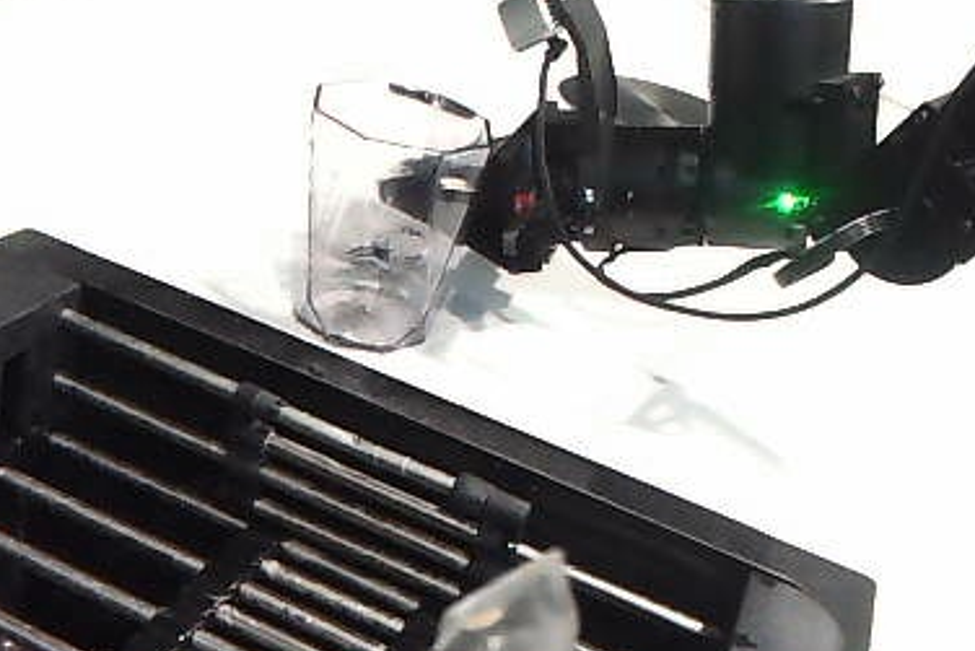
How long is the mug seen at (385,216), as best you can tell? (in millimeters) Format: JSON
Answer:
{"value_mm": 116}
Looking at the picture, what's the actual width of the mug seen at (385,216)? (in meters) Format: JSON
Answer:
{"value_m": 0.064}
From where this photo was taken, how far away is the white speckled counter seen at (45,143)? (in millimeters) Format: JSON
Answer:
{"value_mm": 630}
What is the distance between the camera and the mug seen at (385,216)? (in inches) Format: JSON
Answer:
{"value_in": 19.1}
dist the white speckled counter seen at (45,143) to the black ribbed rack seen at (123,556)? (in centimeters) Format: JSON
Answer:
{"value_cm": 25.9}
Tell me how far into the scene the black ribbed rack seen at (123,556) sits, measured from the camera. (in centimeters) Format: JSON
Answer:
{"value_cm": 47.3}
